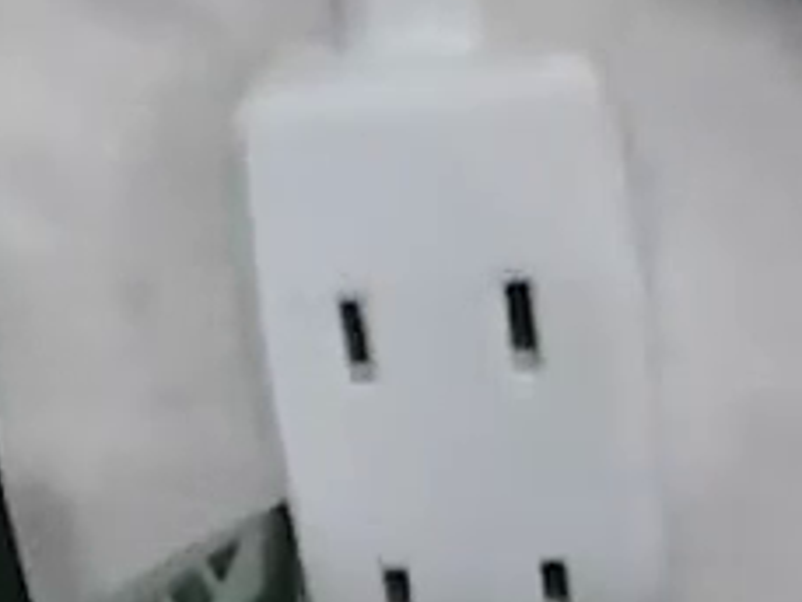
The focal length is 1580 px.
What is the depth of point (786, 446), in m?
0.136
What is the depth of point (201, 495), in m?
0.140
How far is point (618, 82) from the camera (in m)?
0.127
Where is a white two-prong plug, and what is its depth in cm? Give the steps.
Pixel: (439, 187)
Edge pixels: (265, 336), (642, 300)
Size in pixels = sqrt((642 - 265)^2 + (336 - 300)^2) = 379 px
Real size: about 3.0 cm
Distance from the camera = focal length * real size / size in pixels = 1580 * 3.0 / 379 = 12.5 cm
